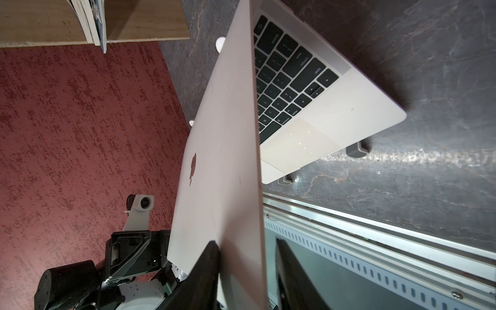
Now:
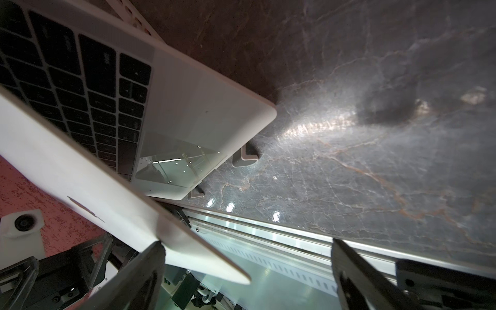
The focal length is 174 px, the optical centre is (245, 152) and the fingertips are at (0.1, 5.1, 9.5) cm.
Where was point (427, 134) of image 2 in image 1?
out of view
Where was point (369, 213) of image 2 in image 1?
[475, 212]
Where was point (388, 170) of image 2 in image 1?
out of view
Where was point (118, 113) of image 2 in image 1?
[291, 103]
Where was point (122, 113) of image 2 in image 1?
[294, 103]
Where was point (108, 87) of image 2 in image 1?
[302, 86]
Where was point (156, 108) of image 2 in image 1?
[319, 102]
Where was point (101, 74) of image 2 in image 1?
[305, 78]
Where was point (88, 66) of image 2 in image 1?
[303, 73]
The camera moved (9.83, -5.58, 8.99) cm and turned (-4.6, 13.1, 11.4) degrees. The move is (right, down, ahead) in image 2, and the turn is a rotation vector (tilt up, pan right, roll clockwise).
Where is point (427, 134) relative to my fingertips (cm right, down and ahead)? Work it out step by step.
Match in image 1: out of view, so can't triangulate
Depth: about 11.0 cm
Right of the camera = (x - centre x) * depth / focal length = (427 - 245) * 11.0 / 174 = 11.5 cm
Down from the camera = (y - centre y) * depth / focal length = (134 - 152) * 11.0 / 174 = -1.1 cm
From the fingertips = (right, down, depth) - fingertips = (11.5, -1.1, 11.0) - (0.1, 5.1, 9.5) = (11.4, -6.2, 1.5) cm
Is that point where the fingertips would close? no
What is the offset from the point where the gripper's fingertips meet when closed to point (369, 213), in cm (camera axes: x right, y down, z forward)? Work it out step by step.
Match in image 1: (475, 212)
Lens distortion: small
Without the rotation = (475, 212) rotated by (4.6, -13.1, -11.4) degrees = (392, 153)
Disparity in y = 153 - 213 = -60 px
Pixels from centre = 153 - 152 = 1 px
Depth = (focal length * move down - pixels from centre * move ahead) / disparity = (174 * (-5.58) - 1 * 8.99) / (-60) = (-970.92 - 8.99) / (-60) = -979.91 / (-60) = 16.3 cm
Right of the camera: about 11.6 cm
Down from the camera: about 5.3 cm
From the fingertips = (right, down, depth) - fingertips = (11.6, 5.3, 16.3) - (0.1, 5.1, 9.5) = (11.5, 0.2, 6.8) cm
Is that point where the fingertips would close? no
